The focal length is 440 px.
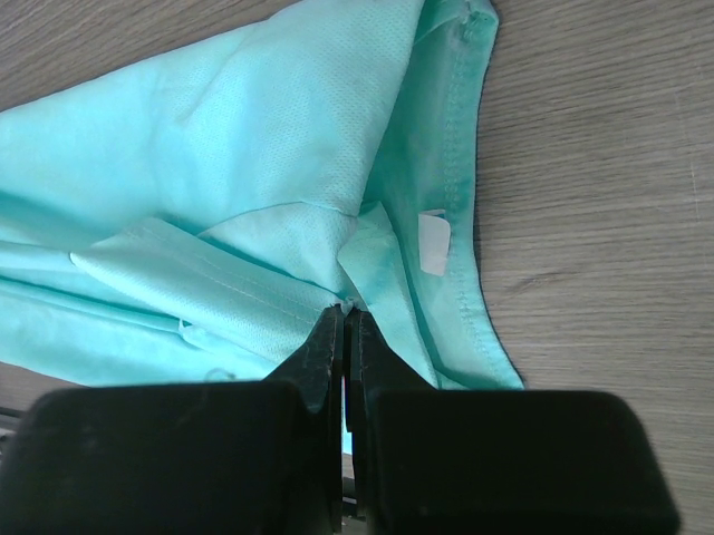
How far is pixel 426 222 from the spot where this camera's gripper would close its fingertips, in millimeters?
62

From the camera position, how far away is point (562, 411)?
33 millimetres

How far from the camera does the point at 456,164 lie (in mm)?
177

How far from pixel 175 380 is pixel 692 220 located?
0.334 m

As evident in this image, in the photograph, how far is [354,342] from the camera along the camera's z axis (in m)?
0.108

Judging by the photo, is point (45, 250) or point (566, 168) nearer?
point (566, 168)

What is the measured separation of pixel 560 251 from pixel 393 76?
10.0 centimetres

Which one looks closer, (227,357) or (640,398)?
(640,398)

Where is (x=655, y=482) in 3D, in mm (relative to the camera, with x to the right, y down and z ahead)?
(21, 15, 30)

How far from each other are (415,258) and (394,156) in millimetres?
48

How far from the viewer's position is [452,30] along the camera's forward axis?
161mm

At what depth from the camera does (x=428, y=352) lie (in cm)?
22.7

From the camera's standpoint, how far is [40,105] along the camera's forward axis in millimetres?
267

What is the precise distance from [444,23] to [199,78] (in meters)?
0.119

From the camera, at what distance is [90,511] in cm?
2.9

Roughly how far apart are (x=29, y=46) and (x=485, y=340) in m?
0.317

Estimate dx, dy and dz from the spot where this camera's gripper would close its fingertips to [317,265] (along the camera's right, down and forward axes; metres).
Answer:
(-0.015, -0.018, 0.034)

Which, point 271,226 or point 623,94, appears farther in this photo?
point 271,226

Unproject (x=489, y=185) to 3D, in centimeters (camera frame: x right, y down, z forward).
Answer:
(5.5, -3.5, 18.5)

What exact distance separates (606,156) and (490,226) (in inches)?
2.03

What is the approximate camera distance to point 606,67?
15.2 cm

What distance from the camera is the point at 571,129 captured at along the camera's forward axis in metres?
0.164

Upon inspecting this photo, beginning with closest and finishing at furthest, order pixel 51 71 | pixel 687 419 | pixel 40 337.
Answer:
pixel 687 419, pixel 51 71, pixel 40 337

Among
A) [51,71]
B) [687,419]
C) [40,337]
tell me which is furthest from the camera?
[40,337]

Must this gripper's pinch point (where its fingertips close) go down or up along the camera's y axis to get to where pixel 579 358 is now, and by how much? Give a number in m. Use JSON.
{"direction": "down", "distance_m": 0.024}

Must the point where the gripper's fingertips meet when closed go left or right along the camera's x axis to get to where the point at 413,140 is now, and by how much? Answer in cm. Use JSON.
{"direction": "right", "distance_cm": 2.6}

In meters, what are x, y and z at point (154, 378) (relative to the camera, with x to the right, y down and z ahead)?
(-0.163, 0.089, 0.346)
